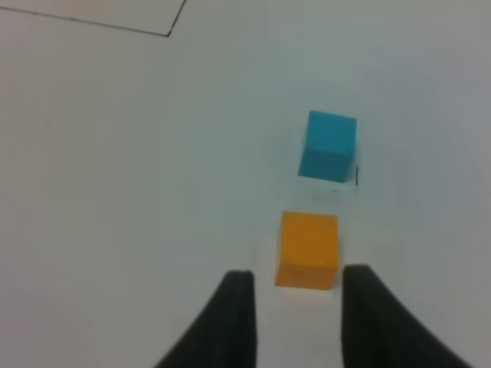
breadth of the blue cube near [328, 145] (cm)	4.1
closer one (the blue cube near [328, 145], the orange cube near [307, 250])	orange cube
the orange cube near [307, 250] breadth (cm)	4.0
